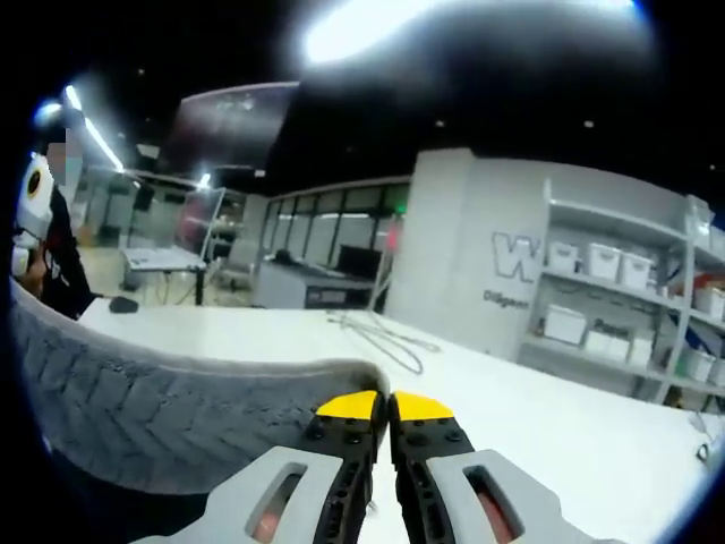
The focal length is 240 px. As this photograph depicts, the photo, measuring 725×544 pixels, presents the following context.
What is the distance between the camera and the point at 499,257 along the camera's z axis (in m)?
2.33

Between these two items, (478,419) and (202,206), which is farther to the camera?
(202,206)

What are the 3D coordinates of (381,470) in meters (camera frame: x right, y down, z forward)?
(0.005, 0.230, 0.228)

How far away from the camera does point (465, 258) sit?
2565 mm

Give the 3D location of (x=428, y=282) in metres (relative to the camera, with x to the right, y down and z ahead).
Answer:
(0.569, 0.003, 2.618)

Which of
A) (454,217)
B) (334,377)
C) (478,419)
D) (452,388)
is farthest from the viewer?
(454,217)

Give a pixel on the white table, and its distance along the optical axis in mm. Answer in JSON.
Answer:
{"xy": [544, 419], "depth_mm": 362}

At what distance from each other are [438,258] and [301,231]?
3.87m

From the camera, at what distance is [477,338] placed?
239.2 centimetres

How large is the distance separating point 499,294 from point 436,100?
82.54 inches

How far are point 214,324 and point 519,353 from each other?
2.42m

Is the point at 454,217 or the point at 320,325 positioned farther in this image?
the point at 454,217

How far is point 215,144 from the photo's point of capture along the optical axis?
0.56 meters

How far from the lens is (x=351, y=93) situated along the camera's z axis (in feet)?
6.56

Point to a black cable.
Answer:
(380, 341)

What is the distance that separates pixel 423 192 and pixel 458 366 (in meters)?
2.53

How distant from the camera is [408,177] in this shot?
3567 mm

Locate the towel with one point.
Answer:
(147, 404)

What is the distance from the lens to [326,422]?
0.252 ft

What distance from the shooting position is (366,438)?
69mm
